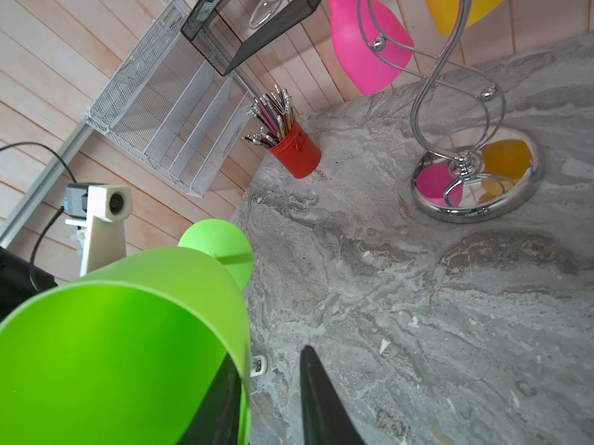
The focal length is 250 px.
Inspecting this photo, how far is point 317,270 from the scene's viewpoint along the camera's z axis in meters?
0.469

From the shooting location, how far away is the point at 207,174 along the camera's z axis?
2.171ft

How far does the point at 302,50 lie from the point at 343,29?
15.09 inches

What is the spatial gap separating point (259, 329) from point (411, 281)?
289mm

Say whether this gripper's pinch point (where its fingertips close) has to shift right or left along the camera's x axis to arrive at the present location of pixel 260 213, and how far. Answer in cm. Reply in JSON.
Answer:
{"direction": "left", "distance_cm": 9.5}

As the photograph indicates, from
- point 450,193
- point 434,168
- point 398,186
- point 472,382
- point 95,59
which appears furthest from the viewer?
point 95,59

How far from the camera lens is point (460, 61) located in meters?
0.513

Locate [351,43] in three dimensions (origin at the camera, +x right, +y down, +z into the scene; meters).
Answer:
(0.066, -0.210, 0.317)

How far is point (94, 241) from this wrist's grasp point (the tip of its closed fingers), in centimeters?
21.0

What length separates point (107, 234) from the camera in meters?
0.223

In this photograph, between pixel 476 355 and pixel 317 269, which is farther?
pixel 317 269

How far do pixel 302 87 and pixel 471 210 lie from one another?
1.877ft

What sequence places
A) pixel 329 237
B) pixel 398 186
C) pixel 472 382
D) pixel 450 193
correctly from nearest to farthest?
pixel 472 382
pixel 450 193
pixel 398 186
pixel 329 237

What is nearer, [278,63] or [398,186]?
[398,186]

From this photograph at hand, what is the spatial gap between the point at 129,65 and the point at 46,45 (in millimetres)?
190

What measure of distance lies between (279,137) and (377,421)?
1.577ft

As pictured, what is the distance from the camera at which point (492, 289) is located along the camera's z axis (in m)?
0.310

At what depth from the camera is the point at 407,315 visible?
34.8 centimetres

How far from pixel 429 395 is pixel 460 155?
28.7cm

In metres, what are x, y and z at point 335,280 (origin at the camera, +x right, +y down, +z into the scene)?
(0.063, 0.093, 0.439)

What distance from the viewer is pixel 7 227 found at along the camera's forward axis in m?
0.468

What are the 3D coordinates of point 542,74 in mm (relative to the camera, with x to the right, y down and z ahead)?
(348, -199, 396)

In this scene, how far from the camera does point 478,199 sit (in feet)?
1.137

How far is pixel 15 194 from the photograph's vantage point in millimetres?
490

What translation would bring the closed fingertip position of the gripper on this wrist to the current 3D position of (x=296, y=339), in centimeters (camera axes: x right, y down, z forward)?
(0.7, 13.8, 33.4)

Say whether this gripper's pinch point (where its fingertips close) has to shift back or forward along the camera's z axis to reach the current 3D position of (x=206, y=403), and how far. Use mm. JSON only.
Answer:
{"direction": "back", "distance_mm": 28}

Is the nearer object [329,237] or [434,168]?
[434,168]
